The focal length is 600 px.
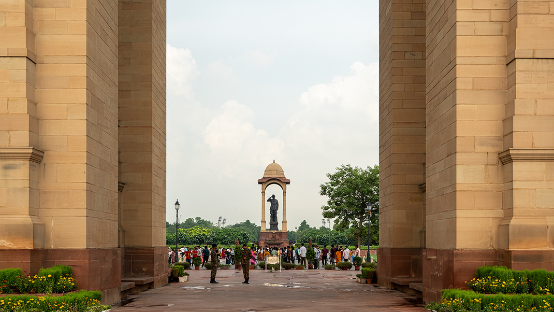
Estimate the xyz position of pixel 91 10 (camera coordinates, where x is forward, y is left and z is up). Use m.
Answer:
(14.78, 4.53, 3.55)

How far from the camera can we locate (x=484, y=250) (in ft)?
44.0

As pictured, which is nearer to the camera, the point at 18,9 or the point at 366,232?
the point at 18,9

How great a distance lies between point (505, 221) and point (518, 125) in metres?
2.12

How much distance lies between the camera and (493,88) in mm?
13852

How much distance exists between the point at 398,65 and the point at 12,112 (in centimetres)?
1371

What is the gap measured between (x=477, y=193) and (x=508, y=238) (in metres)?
1.21

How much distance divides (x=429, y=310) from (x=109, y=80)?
32.9 feet

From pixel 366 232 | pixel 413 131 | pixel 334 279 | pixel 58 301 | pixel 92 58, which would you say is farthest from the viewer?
pixel 366 232

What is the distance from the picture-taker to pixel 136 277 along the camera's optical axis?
2184 centimetres

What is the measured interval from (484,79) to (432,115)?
2195mm

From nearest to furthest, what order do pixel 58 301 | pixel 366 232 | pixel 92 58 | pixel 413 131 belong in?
pixel 58 301 → pixel 92 58 → pixel 413 131 → pixel 366 232

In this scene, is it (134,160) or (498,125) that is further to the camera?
(134,160)

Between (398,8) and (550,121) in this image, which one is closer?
(550,121)

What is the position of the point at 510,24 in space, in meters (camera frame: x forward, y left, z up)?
(13.95, -5.39, 3.03)

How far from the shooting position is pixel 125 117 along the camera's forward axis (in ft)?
73.6

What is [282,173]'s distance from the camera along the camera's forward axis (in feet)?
217

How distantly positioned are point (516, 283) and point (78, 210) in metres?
9.60

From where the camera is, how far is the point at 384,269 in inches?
900

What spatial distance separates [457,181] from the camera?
44.4 ft

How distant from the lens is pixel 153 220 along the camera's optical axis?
2216 centimetres

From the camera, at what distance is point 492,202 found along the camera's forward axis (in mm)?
13555

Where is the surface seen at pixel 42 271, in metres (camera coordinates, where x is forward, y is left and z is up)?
(12.73, 4.94, -2.43)
